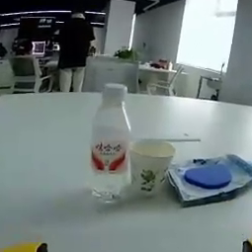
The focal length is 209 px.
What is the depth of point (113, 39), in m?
5.307
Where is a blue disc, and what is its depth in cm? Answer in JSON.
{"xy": [208, 179], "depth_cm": 39.2}
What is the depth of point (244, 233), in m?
0.285
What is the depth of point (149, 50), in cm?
549.7
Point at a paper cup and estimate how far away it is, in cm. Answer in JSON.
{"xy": [152, 168], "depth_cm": 31.4}
